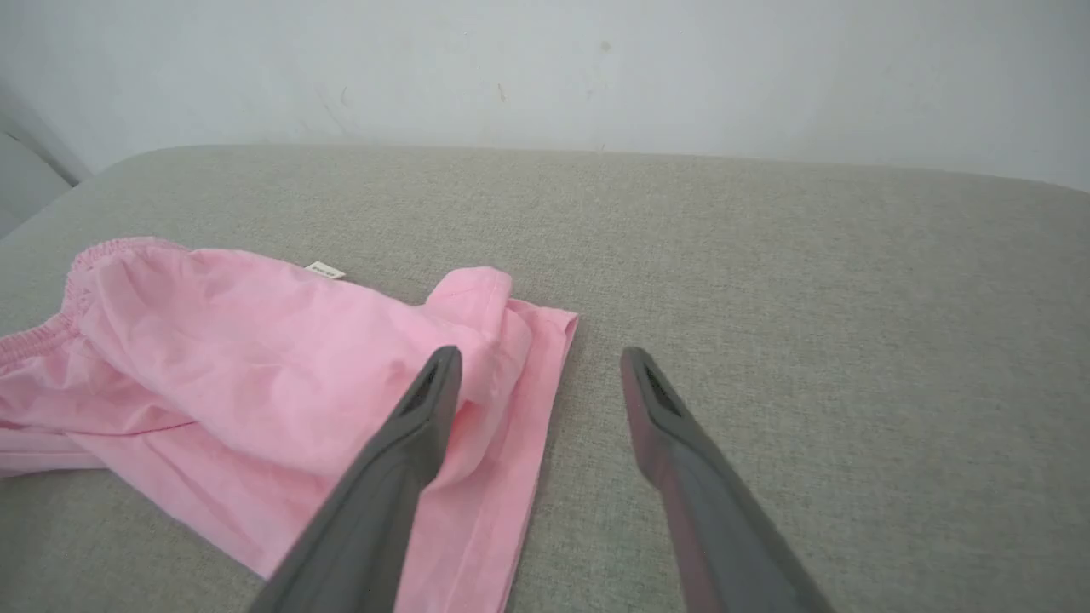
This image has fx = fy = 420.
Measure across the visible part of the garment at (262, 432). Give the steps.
Real size ~ 14.0 cm
Edge pixels: (232, 556), (303, 269)
Size in the image = sqrt((303 - 232)**2 + (556 - 269)**2) = 296 px
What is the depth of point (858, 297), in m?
0.22
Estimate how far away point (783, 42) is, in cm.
37.5
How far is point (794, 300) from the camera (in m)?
0.22
